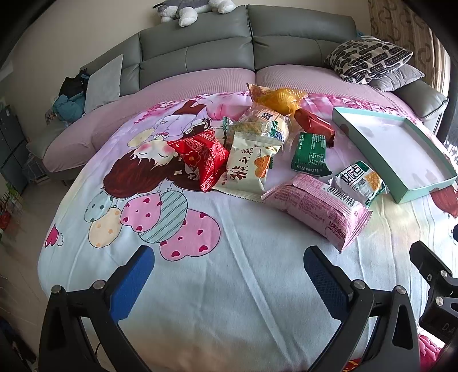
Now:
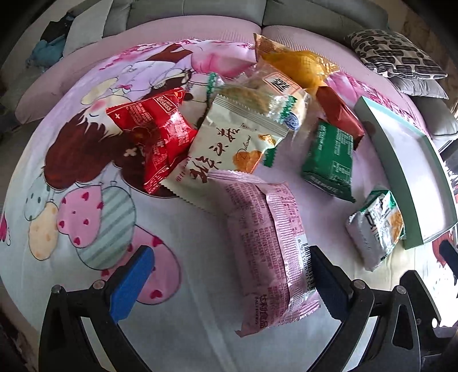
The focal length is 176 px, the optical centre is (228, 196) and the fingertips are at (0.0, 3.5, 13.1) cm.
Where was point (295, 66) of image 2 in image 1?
[276, 101]
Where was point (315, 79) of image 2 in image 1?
[290, 106]
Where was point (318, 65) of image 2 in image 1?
[290, 96]
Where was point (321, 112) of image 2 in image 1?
[299, 126]
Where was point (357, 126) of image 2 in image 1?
[328, 128]
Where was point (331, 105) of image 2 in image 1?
[304, 120]
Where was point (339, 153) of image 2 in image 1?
[314, 147]
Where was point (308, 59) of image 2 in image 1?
[283, 94]
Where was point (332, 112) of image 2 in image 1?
[306, 124]
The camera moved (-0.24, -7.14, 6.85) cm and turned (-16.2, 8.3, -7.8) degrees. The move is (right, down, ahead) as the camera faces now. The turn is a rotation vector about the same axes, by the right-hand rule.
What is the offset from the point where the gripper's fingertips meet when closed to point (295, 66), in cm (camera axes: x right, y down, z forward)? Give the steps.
Same point in image 1: (276, 101)
Lens distortion: too large to triangulate
Estimated depth ≈ 14.3 cm
Right of the camera ≈ 7.3 cm
Down from the camera ≈ -14.3 cm
Offset = (right, down, depth) - fingertips = (7.3, -14.3, 14.3) - (0.0, 3.5, 13.1) = (7.3, -17.8, 1.2) cm
Would closing now pinch that exact spot? no
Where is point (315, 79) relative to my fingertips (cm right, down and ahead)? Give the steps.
Same point in image 1: (290, 106)
Lens distortion: too large to triangulate
Estimated depth ≈ 14.6 cm
Right of the camera ≈ 9.8 cm
Down from the camera ≈ -13.2 cm
Offset = (right, down, depth) - fingertips = (9.8, -13.2, 14.6) - (0.0, 3.5, 13.1) = (9.8, -16.7, 1.5) cm
Would closing now pinch that exact spot? no
